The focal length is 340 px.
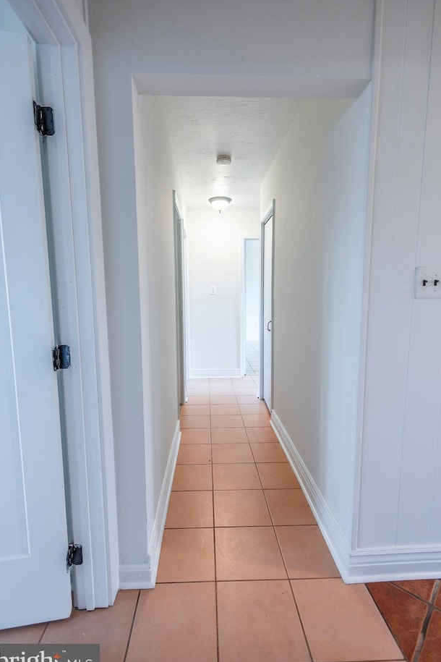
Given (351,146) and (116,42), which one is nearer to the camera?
(116,42)

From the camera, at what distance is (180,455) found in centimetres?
256

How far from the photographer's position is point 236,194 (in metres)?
3.99

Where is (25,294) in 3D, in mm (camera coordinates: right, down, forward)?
(-647, -122, 1112)

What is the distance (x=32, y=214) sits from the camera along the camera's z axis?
3.56 ft

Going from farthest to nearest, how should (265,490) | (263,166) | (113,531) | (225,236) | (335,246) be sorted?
1. (225,236)
2. (263,166)
3. (265,490)
4. (335,246)
5. (113,531)

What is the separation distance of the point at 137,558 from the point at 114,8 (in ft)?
6.87

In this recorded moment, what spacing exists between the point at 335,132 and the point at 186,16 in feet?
2.64

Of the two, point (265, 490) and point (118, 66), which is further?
point (265, 490)

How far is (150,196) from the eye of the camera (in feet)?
5.36

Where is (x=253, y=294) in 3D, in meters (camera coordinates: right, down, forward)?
(0.88, -0.99, 9.03)

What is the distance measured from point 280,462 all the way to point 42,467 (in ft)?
5.64

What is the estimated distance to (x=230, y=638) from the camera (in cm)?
120

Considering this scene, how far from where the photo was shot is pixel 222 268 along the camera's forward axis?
4.60m

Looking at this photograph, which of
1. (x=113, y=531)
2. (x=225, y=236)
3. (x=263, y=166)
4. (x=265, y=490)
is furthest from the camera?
(x=225, y=236)

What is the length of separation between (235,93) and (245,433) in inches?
96.3

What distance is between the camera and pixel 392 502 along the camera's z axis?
4.76 ft

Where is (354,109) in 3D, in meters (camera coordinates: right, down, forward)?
(0.55, -0.90, 1.38)

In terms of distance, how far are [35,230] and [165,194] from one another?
128cm

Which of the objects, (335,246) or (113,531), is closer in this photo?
(113,531)

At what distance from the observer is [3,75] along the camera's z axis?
103cm

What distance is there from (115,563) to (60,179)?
1477 millimetres

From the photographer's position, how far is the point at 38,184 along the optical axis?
42.7 inches
